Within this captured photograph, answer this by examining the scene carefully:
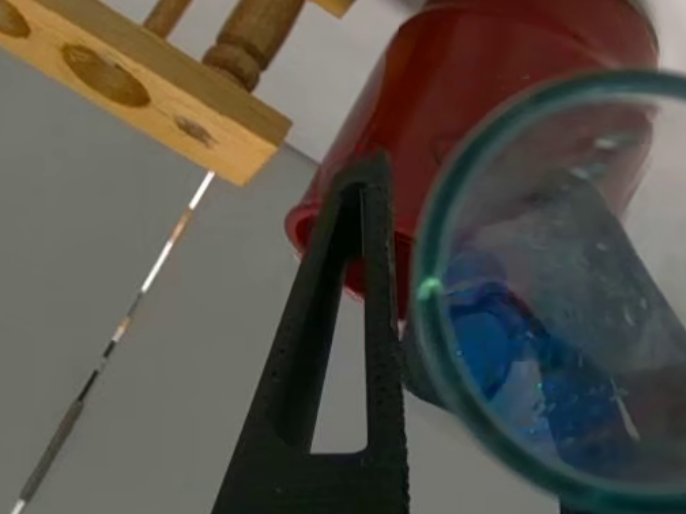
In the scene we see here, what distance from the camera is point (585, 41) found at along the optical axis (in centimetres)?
21.7

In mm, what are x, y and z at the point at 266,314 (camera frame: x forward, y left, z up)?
(420, 36, -27)

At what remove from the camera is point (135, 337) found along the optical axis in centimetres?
39.9

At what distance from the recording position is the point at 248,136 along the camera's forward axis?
0.648ft

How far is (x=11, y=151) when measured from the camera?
38.9 cm

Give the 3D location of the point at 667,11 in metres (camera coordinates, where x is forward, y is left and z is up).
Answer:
(0.225, -0.086, 0.065)

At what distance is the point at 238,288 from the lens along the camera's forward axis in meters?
0.417

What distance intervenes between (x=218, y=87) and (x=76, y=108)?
0.228 meters

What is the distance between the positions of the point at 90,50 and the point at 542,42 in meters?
0.109

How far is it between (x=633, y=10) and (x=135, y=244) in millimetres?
252

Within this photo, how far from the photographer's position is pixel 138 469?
1.290 ft

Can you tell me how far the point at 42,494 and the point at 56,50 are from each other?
238mm

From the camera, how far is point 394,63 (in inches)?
9.09

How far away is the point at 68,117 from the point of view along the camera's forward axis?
399 mm

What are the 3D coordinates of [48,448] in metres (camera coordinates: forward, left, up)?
(0.380, 0.123, -0.080)

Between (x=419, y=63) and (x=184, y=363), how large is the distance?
226 mm

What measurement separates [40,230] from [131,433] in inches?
3.82

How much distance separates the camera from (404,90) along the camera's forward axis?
0.722ft
